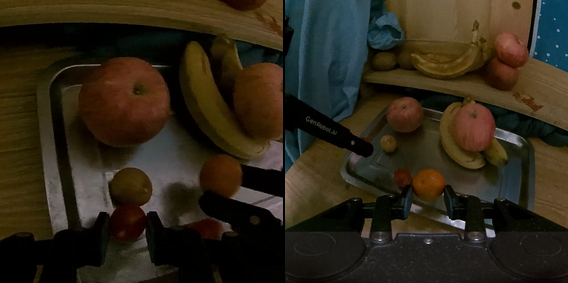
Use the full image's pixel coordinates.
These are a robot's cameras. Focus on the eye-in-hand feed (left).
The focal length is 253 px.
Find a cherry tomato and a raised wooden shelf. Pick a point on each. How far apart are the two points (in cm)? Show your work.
Cherry tomato: pixel (127, 221), depth: about 15.7 cm
Raised wooden shelf: pixel (63, 13), depth: about 16.7 cm
Gap across the image: about 15.9 cm
Depth gap = 16.7 - 15.7 = 1.0 cm
Straight-line distance = sqrt(gap across the image^2 + depth gap^2) = sqrt(15.9^2 + 1.0^2) = 15.9 cm
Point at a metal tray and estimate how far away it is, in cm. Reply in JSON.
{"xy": [53, 139], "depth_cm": 17.4}
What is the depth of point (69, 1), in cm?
16.8
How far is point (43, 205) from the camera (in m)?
0.172
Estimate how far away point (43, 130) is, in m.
0.173
